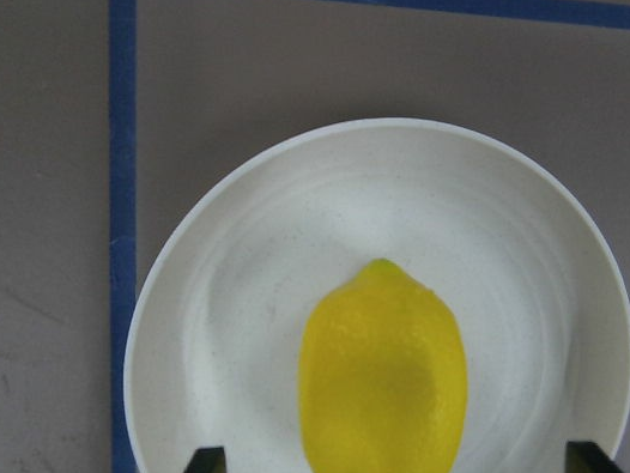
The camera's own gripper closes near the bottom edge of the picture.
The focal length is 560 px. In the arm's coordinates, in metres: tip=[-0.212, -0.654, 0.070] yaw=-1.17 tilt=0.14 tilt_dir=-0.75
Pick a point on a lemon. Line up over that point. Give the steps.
Lemon: pixel (381, 364)
Where the gripper would land: (380, 433)
Gap right in the picture ≈ 0.002 m
Gap up in the picture ≈ 0.022 m
Picture right, in the arm's axes = (cos(yaw), sin(yaw)) = (cos(-1.17), sin(-1.17)) = (0.390, -0.921)
Picture up, in the arm's axes = (-sin(yaw), cos(yaw)) = (0.921, 0.390)
Move = gap right * picture right + gap up * picture up = 0.002 * (0.390, -0.921) + 0.022 * (0.921, 0.390) = (0.021, 0.007) m
New position = tip + move = (-0.212, -0.654) + (0.021, 0.007) = (-0.191, -0.647) m
Distance to move = sqrt(0.021^2 + 0.007^2) = 0.022 m
Lined up to begin with (within 0.02 m)? 0.022 >= 0.02, so no
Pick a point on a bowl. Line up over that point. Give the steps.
Bowl: pixel (435, 196)
Where the gripper would land: (380, 433)
Gap right in the picture ≈ 0.034 m
Gap up in the picture ≈ 0.078 m
Picture right, in the arm's axes = (cos(yaw), sin(yaw)) = (cos(-1.17), sin(-1.17)) = (0.390, -0.921)
Picture up, in the arm's axes = (-sin(yaw), cos(yaw)) = (0.921, 0.390)
Move = gap right * picture right + gap up * picture up = 0.034 * (0.390, -0.921) + 0.078 * (0.921, 0.390) = (0.085, -0.001) m
New position = tip + move = (-0.212, -0.654) + (0.085, -0.001) = (-0.127, -0.655) m
Distance to move = sqrt(0.085^2 + (-0.001)^2) = 0.085 m
Lined up to begin with (within 0.02 m)? 0.085 >= 0.02, so no
